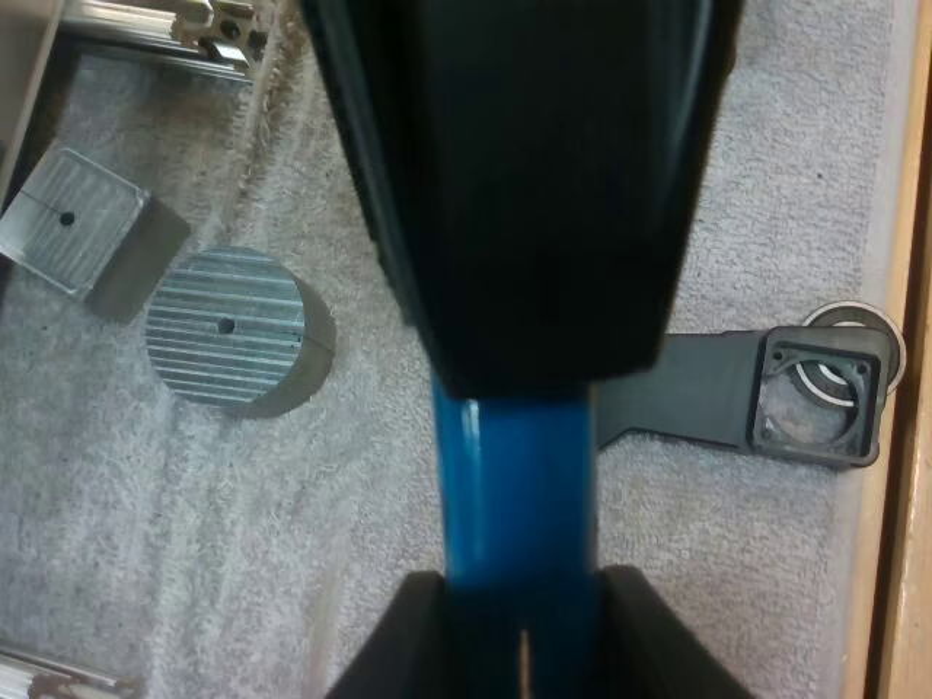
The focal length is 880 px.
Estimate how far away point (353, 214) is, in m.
0.30
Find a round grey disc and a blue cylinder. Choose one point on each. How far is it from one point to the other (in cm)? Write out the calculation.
Round grey disc: at (241, 335), depth ~ 26.3 cm
Blue cylinder: at (516, 455), depth ~ 8.2 cm
Offset in the image plane ~ 7.7 cm
Depth offset = 26.3 - 8.2 = 18.1 cm
Distance = sqrt(offset in the image plane**2 + depth offset**2) = sqrt(7.7**2 + 18.1**2) = 19.7 cm
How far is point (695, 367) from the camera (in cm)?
25.9
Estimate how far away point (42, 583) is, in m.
0.29
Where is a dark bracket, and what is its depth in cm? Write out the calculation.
Location: (701, 392)
Edge pixels: (740, 451), (749, 332)
Size in the image = sqrt((749 - 740)**2 + (451 - 332)**2) = 119 px
Actual size ~ 3.4 cm
Distance from the camera = focal length * actual size / size in the image = 880 * 3.4 / 119 = 25.1 cm
